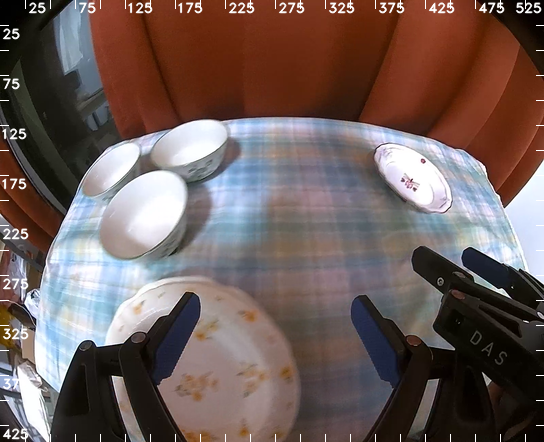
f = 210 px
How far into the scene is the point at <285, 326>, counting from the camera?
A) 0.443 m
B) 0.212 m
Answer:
B) 0.212 m
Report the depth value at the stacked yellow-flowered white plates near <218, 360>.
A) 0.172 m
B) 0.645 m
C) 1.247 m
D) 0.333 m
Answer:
A) 0.172 m
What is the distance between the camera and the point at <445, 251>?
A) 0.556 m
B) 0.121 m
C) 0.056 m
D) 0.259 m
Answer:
D) 0.259 m
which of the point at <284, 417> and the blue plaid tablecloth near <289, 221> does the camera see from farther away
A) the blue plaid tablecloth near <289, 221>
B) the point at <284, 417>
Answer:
A) the blue plaid tablecloth near <289, 221>
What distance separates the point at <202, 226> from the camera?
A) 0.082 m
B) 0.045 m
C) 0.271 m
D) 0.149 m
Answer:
C) 0.271 m
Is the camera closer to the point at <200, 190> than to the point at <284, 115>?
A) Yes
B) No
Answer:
A) Yes
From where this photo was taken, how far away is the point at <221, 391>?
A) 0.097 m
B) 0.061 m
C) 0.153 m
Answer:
C) 0.153 m
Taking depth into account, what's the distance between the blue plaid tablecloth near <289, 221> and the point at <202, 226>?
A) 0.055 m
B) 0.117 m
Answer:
B) 0.117 m
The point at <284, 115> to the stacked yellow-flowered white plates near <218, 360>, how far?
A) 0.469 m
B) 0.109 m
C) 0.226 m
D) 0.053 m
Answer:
A) 0.469 m
